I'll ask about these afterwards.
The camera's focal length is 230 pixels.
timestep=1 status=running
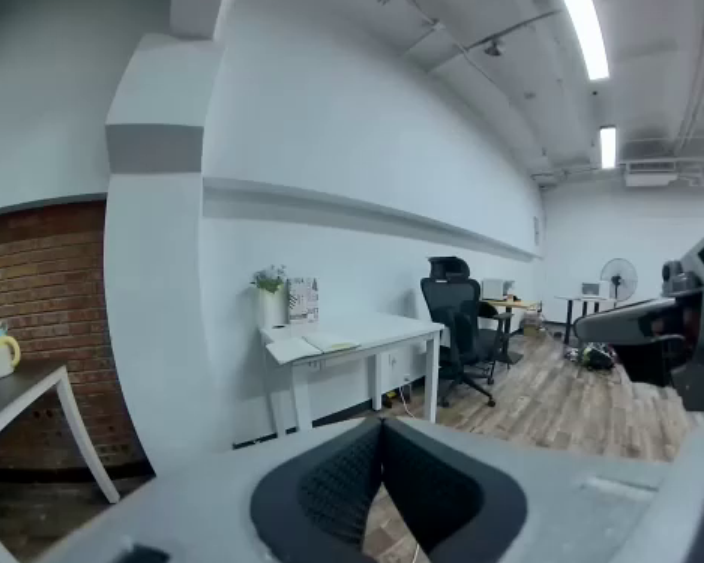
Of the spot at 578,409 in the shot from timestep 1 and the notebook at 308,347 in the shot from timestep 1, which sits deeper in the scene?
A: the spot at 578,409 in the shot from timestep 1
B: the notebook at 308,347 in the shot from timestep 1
A
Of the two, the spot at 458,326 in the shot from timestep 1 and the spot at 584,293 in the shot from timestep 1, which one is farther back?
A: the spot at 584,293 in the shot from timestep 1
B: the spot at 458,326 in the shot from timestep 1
A
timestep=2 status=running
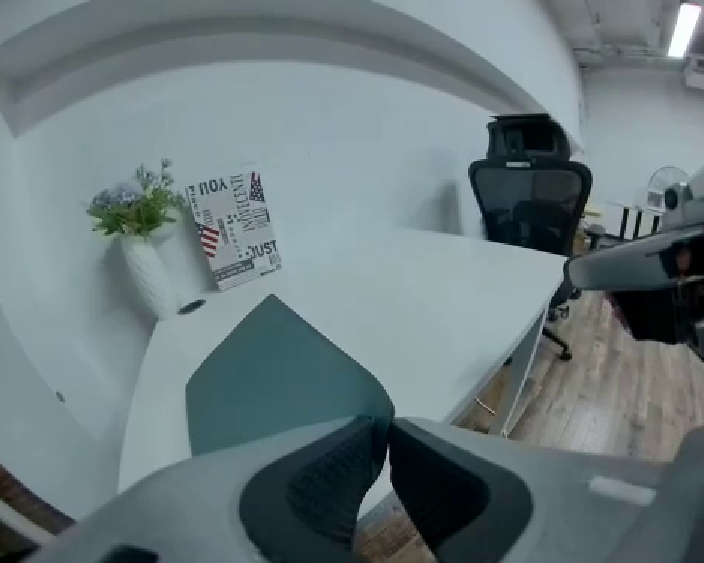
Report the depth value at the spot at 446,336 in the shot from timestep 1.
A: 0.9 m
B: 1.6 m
B
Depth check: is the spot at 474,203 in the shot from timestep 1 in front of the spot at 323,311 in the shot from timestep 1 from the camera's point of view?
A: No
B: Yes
A
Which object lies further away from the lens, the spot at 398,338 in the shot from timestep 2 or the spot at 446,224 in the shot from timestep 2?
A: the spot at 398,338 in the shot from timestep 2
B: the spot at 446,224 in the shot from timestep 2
B
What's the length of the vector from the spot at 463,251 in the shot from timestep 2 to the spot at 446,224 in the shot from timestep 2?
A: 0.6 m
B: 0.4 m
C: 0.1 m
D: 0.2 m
A
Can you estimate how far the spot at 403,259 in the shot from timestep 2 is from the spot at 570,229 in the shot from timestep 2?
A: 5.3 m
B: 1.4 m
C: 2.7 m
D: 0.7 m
D
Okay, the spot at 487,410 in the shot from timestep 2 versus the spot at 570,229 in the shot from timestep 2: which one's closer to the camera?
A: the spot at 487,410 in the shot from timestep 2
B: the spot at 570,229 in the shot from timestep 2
B
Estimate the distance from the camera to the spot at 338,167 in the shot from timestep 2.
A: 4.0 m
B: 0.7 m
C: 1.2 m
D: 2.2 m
B
